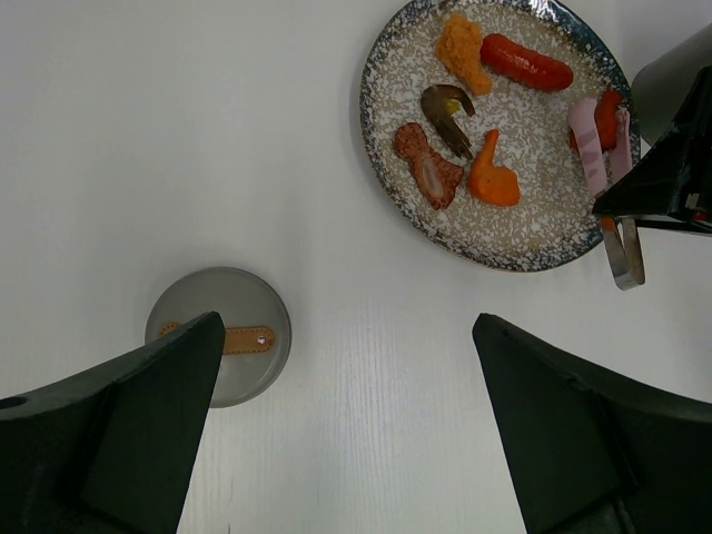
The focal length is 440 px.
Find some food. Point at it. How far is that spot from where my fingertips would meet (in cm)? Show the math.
Where the fingertips would meet: pixel (352, 327), depth ~ 14.9 cm
Food: pixel (438, 177), depth ~ 37.4 cm
Ahead = object depth - fingertip depth = 37.4 - 14.9 = 22.5 cm
Right of the fingertips ~ 7.2 cm
Down from the fingertips ~ -10.0 cm
Distance = sqrt(ahead**2 + right**2 + down**2) = sqrt(22.5**2 + 7.2**2 + (-10.0)**2) = 25.7 cm
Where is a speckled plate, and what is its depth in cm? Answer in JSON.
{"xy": [545, 233], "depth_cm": 39.6}
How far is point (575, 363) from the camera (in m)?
0.10
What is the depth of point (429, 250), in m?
0.38
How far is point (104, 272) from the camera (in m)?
0.33
